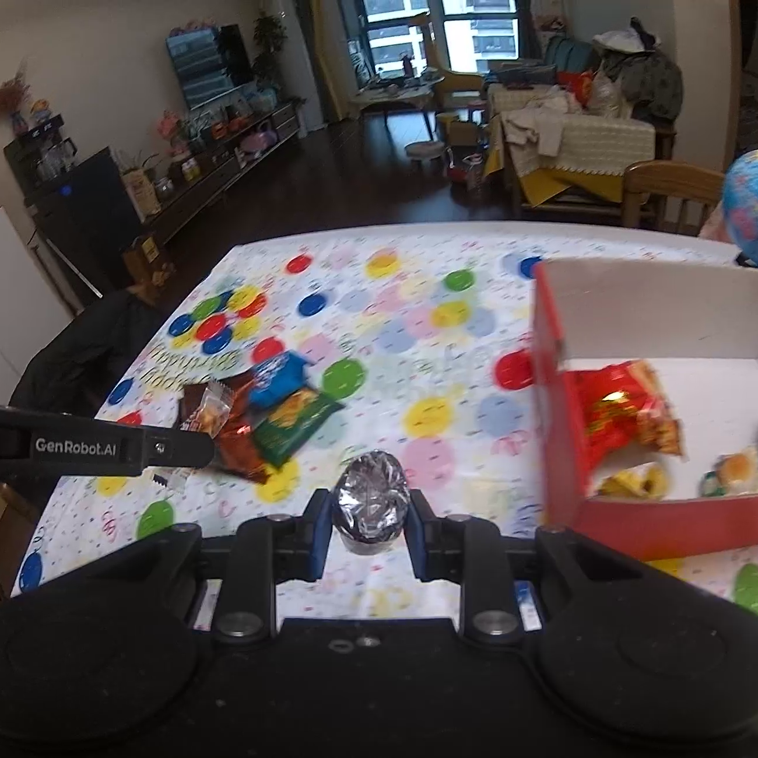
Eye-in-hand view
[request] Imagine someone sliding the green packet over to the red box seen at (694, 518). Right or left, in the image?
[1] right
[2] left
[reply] [1]
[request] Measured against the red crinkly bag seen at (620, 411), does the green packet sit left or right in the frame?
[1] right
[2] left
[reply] [2]
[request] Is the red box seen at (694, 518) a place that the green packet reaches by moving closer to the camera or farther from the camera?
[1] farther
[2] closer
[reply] [2]
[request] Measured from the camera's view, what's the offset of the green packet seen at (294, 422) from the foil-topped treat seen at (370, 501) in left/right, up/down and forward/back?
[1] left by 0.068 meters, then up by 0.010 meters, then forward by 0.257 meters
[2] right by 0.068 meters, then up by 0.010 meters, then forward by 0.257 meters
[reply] [1]
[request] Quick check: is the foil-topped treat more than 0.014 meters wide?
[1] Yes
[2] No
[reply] [1]
